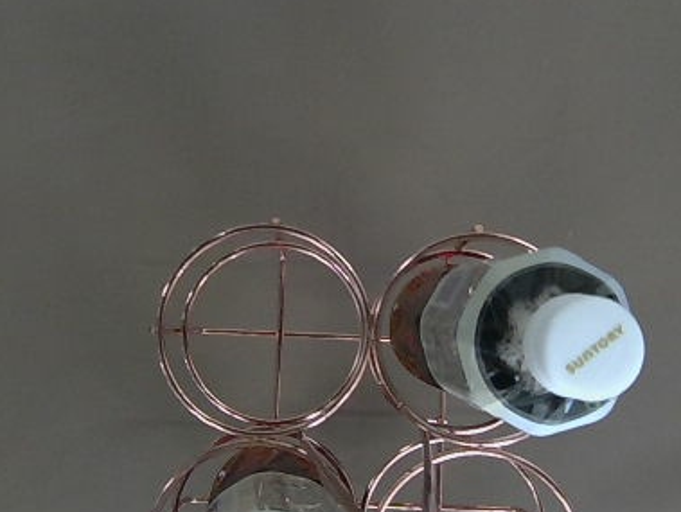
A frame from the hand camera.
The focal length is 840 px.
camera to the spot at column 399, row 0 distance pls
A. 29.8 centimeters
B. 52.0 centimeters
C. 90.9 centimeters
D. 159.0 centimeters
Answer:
B. 52.0 centimeters
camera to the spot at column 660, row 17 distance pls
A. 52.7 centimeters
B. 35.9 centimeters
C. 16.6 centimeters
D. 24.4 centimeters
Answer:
A. 52.7 centimeters
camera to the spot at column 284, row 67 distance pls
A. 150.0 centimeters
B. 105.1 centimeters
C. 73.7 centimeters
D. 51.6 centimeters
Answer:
D. 51.6 centimeters
